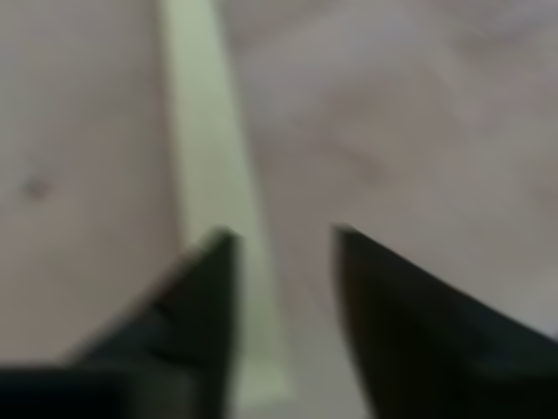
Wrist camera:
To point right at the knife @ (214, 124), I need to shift 15 mm left and 18 mm up.
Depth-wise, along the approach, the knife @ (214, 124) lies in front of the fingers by 29 mm.
